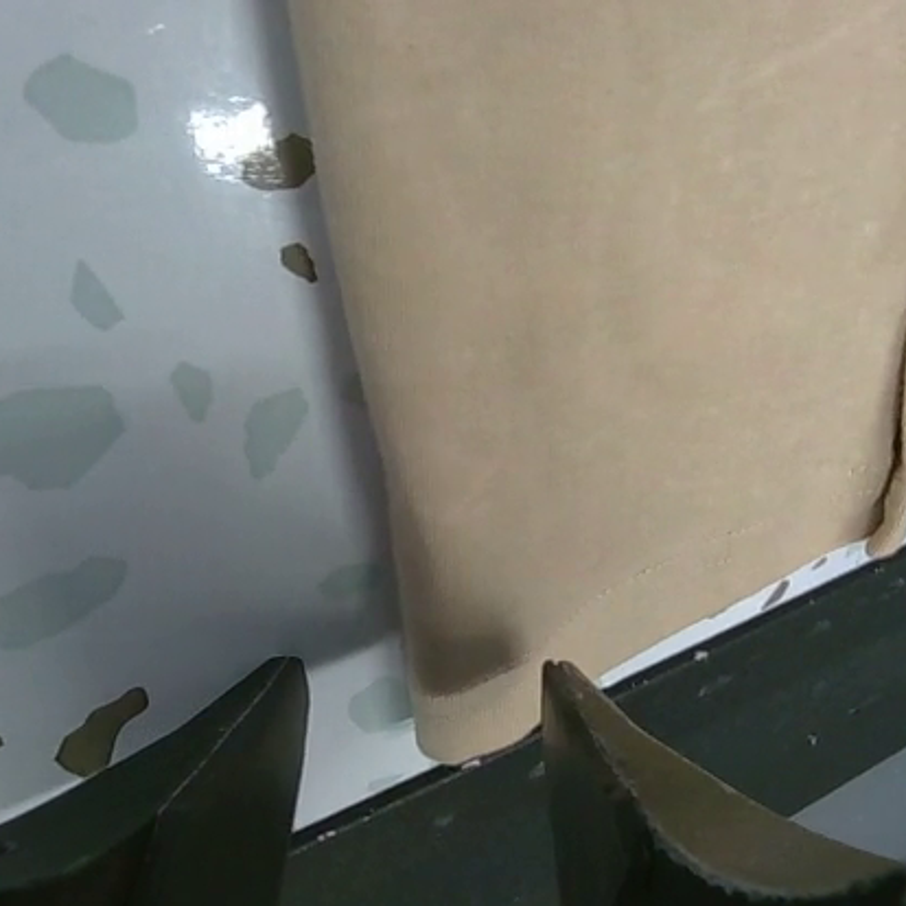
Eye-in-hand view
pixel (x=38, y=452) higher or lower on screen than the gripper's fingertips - higher
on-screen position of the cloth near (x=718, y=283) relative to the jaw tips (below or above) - above
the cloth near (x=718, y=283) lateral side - right
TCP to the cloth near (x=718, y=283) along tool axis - 5 cm
